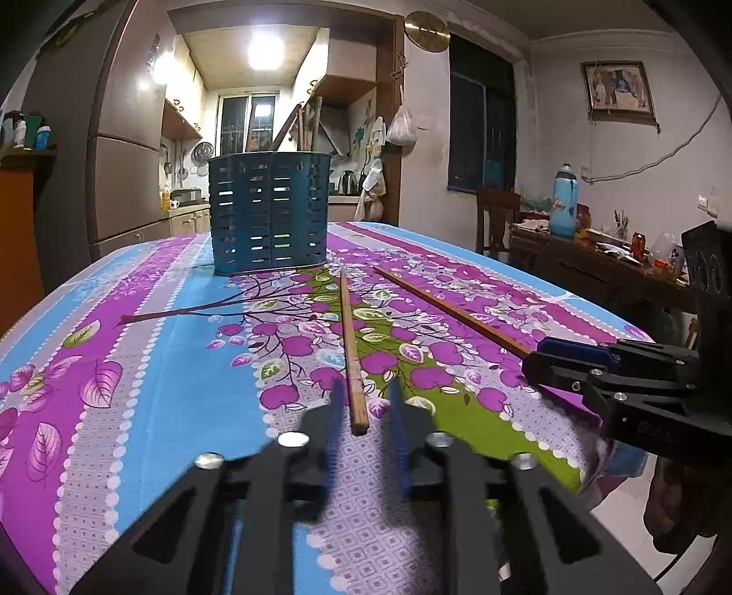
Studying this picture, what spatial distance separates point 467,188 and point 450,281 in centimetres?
183.3

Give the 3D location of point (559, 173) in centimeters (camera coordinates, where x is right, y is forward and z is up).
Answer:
(90.8, 96.2, 64.5)

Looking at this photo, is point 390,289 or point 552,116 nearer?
point 390,289

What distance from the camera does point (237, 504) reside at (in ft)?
0.208

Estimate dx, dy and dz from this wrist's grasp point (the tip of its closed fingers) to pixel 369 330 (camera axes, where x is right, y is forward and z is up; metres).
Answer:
(0.003, 0.067, 0.022)

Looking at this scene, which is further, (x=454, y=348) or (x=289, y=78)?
(x=289, y=78)

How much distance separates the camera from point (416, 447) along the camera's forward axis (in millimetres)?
76

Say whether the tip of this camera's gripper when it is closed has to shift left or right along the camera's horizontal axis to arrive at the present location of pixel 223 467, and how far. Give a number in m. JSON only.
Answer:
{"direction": "left", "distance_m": 0.039}

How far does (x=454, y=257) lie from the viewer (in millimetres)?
437

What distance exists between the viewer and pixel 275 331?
0.622 feet

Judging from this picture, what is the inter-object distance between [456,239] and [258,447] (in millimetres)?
1939

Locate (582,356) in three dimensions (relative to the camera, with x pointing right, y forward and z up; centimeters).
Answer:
(13.4, 13.4, -2.8)

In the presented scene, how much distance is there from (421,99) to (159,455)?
1.895 metres

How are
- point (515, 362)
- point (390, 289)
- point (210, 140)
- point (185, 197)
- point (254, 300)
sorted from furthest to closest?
point (210, 140), point (185, 197), point (390, 289), point (254, 300), point (515, 362)

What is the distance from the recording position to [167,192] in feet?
7.271

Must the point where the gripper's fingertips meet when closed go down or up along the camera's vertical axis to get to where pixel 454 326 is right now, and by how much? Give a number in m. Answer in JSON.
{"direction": "up", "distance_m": 0.023}

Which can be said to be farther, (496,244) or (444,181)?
(496,244)

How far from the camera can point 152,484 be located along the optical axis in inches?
2.76

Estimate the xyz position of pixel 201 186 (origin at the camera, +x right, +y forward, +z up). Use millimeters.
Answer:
(-1991, 2762, 1528)

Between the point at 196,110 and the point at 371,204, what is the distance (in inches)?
93.96

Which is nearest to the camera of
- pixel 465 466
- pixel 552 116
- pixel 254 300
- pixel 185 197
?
pixel 465 466

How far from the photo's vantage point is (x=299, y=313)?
8.56 inches

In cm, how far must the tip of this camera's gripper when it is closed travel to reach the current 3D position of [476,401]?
5.8

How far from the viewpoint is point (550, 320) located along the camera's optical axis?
22.7cm

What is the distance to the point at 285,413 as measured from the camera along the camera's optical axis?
0.120 metres

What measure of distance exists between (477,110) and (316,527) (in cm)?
232.9

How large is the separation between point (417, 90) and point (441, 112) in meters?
0.216
